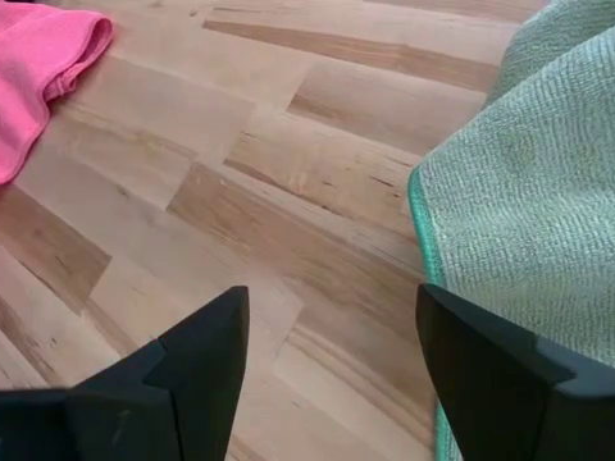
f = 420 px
To place the teal towel at (556, 190) at the hot pink towel at (18, 46), the robot would have to move it horizontally to the left in the image.
the depth move for the hot pink towel at (18, 46) to reach the teal towel at (556, 190), relative to the camera, is closer
Vertical direction of the teal towel at (556, 190) from the hot pink towel at (18, 46) in the frame: down
